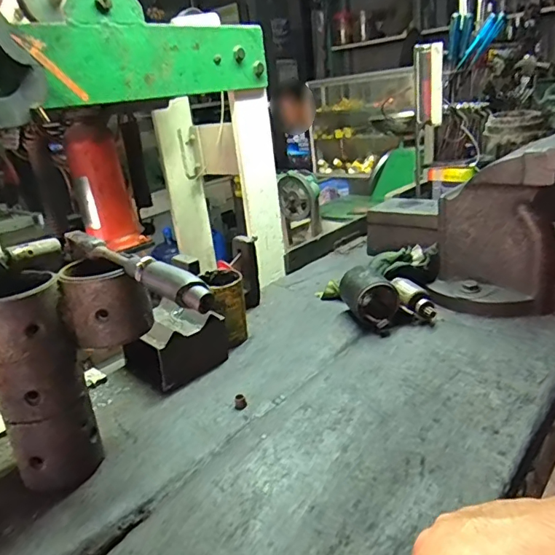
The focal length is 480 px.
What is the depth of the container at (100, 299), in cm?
53.9
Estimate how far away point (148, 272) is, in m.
0.489
